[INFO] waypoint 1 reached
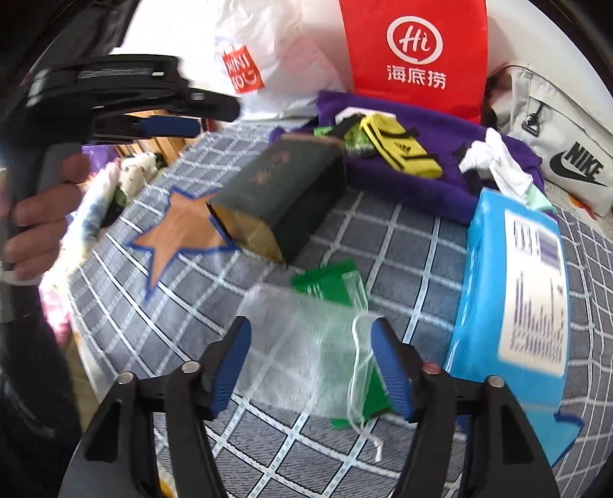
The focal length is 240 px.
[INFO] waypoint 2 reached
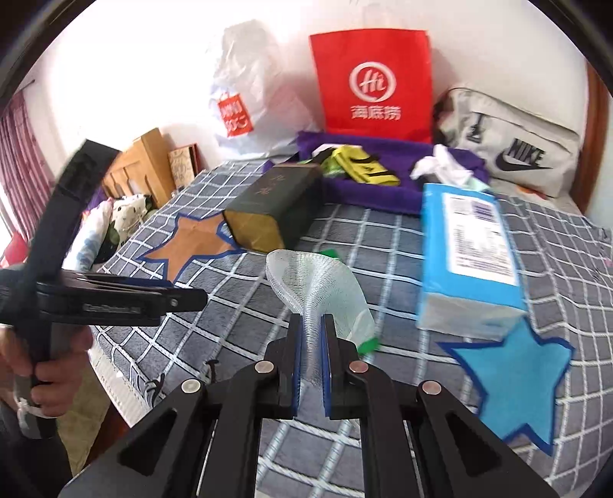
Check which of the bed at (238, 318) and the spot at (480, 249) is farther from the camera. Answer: the bed at (238, 318)
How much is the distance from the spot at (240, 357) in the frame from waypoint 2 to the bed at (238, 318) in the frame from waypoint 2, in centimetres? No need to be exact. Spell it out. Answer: four centimetres
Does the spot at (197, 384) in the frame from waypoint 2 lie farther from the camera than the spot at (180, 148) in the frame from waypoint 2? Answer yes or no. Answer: no
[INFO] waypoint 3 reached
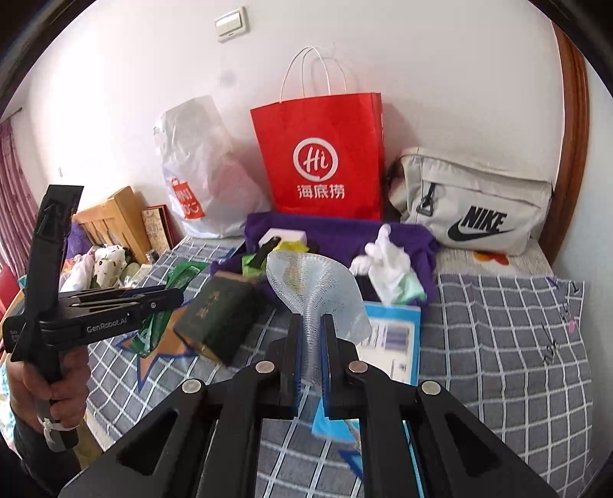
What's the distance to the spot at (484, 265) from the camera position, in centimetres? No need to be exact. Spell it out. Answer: thirty-five centimetres
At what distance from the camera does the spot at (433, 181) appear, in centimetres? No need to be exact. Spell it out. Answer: thirty-six centimetres
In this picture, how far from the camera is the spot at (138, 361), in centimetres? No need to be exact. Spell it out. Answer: twenty-nine centimetres
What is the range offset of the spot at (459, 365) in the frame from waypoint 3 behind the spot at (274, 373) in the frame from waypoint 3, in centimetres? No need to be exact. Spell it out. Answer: sixteen centimetres
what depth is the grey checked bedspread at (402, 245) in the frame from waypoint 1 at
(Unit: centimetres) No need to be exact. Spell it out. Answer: twenty centimetres
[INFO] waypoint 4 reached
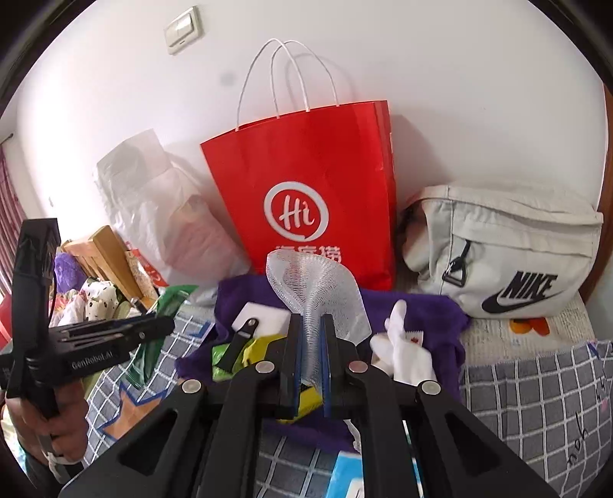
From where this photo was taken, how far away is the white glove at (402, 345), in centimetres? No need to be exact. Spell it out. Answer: twenty-three centimetres
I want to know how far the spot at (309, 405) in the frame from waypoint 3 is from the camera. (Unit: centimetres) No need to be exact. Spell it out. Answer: twenty-four centimetres
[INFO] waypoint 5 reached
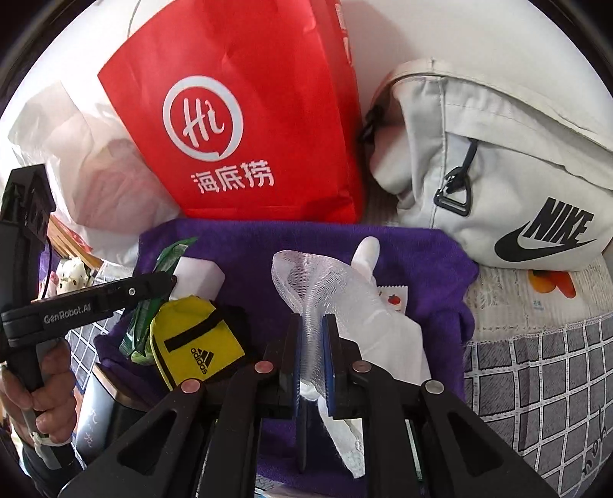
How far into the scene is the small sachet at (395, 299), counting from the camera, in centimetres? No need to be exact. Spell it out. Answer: eighteen centimetres
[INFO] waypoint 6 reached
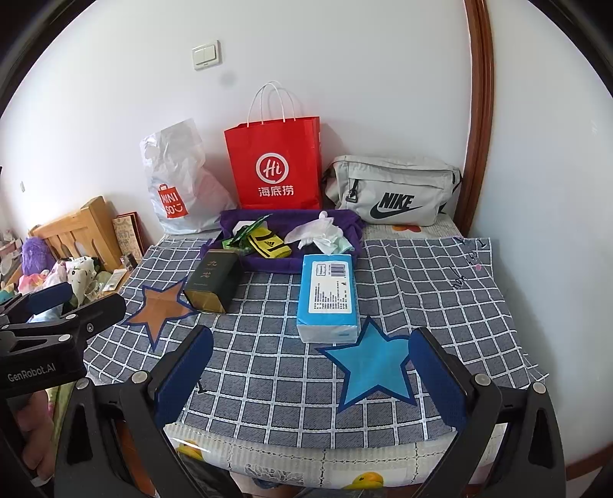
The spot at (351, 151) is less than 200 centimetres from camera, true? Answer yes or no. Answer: yes
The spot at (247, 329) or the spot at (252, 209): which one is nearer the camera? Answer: the spot at (247, 329)
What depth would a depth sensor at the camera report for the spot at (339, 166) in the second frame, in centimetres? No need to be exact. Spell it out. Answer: thirty-six centimetres
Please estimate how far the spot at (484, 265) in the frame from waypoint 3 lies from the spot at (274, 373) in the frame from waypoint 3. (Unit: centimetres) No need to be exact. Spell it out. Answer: forty-three centimetres
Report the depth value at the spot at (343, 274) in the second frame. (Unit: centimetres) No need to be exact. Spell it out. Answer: sixteen centimetres
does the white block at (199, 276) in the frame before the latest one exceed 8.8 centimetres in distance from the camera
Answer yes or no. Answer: yes
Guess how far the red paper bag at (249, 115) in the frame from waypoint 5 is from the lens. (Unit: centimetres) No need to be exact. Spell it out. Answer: fifteen centimetres
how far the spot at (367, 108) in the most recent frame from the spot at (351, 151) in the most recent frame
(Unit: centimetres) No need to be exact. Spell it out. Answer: fourteen centimetres
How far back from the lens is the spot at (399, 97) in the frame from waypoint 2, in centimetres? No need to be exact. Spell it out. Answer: thirty-five centimetres
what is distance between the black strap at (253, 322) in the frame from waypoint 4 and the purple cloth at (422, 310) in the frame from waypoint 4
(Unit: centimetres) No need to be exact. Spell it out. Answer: twenty-three centimetres
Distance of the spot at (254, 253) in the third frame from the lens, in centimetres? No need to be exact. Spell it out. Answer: forty-three centimetres
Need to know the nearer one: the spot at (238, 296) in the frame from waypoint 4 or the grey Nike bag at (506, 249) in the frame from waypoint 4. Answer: the grey Nike bag at (506, 249) in the frame from waypoint 4
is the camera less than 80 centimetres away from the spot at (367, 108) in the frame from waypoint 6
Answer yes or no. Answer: yes
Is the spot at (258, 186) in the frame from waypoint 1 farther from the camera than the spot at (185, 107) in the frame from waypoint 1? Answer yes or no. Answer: yes
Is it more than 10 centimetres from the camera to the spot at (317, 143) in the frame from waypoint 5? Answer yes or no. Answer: yes
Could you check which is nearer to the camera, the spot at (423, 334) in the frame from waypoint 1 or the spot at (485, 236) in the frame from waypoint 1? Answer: the spot at (485, 236) in the frame from waypoint 1
